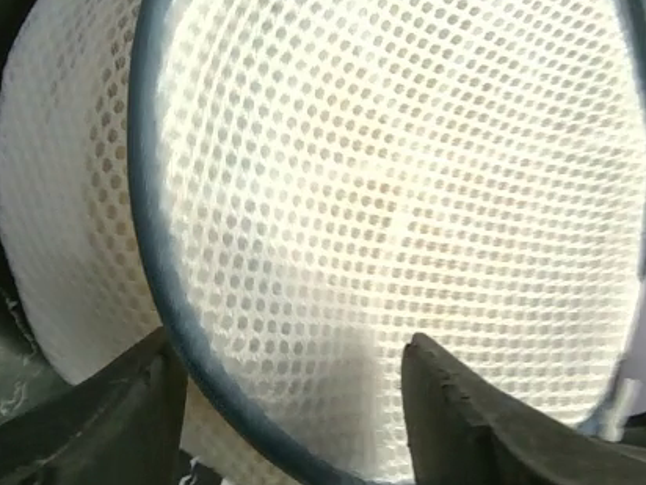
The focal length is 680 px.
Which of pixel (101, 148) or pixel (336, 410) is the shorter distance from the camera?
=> Going with pixel (101, 148).
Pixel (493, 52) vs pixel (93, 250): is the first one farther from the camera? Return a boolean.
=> True
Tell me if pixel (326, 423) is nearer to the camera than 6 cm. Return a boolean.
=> False
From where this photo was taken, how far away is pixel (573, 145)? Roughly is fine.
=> About 20 cm from the camera.
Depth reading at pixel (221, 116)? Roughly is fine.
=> I'd say 12 cm.
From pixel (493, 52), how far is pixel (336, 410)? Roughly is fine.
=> Best guess: 10 cm.
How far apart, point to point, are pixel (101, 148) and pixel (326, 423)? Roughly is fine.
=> 7 cm
